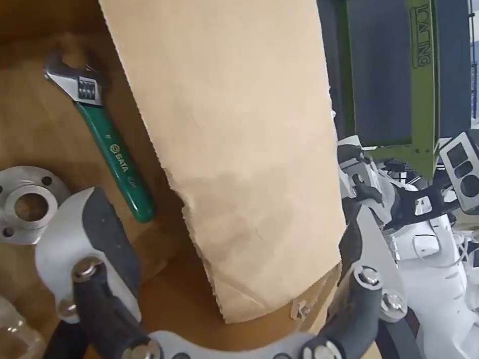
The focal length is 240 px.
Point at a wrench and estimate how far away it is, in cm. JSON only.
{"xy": [82, 84], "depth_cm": 18.6}
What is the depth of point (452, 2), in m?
0.810
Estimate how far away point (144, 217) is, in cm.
22.4
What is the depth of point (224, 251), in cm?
13.8
